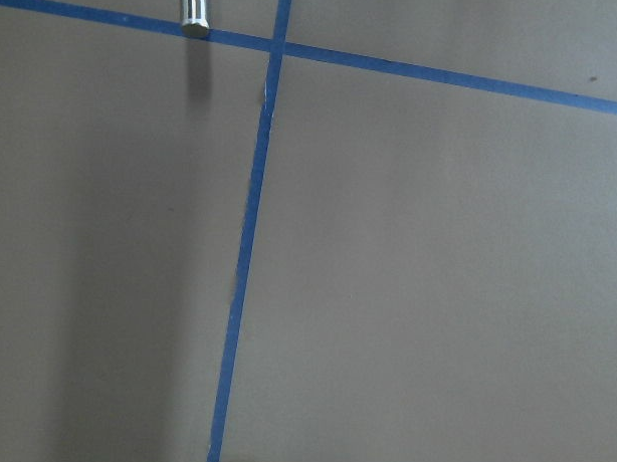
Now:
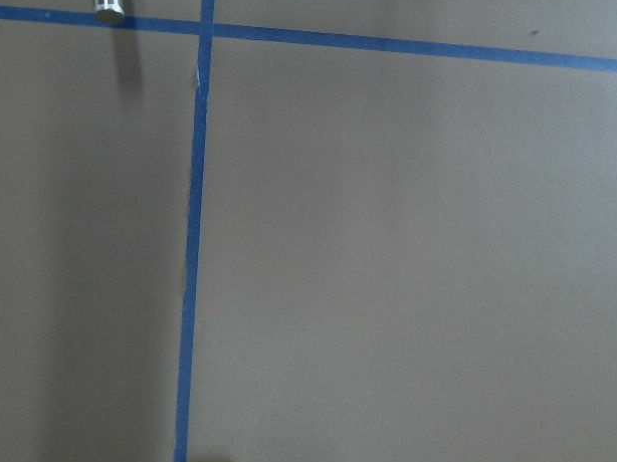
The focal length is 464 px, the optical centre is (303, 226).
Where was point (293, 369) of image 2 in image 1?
[331, 385]
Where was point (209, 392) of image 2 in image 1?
[247, 400]
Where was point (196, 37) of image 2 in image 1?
[267, 54]
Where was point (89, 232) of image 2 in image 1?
[146, 234]
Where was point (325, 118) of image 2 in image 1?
[384, 143]
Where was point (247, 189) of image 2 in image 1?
[302, 206]
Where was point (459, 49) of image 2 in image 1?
[519, 88]
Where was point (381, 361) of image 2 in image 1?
[416, 384]
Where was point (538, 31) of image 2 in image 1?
[596, 78]
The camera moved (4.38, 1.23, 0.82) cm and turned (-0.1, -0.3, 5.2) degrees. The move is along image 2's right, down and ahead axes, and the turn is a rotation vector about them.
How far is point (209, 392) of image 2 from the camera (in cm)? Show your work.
In image 1: (247, 400)
Lens distortion: small
Without the rotation = (247, 400) rotated by (0.1, 0.3, -5.2) degrees = (265, 403)
Parallax in x = 265 - 209 = 56 px
Pixels from centre = 265 - 303 = -38 px
Depth = (focal length × move right - pixels from centre × move ahead) / parallax = (464 × 4.38 - (-38) × 0.82) / 56 = (2032.32 - (-31.16)) / 56 = 2063.48 / 56 = 36.8 cm
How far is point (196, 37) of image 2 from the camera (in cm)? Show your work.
In image 1: (267, 54)
Lens distortion: small
Without the rotation = (267, 54) rotated by (0.1, 0.3, -5.2) degrees = (254, 57)
Parallax in x = 254 - 196 = 58 px
Pixels from centre = 254 - 303 = -49 px
Depth = (focal length × move right - pixels from centre × move ahead) / parallax = (464 × 4.38 - (-49) × 0.82) / 58 = (2032.32 - (-40.18)) / 58 = 2072.5 / 58 = 35.7 cm
